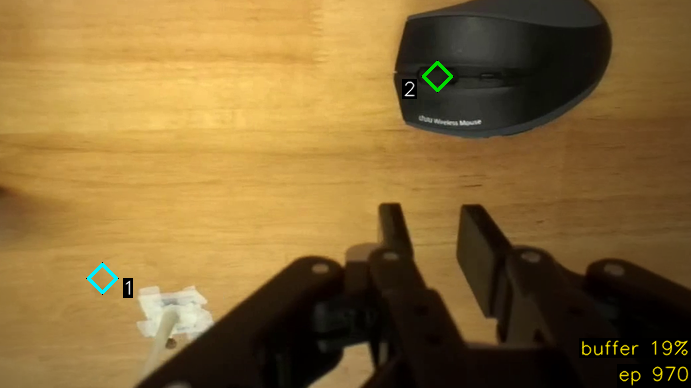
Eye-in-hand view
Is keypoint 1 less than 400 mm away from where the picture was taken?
Yep.
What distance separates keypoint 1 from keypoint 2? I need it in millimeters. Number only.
233
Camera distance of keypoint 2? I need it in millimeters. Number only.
225
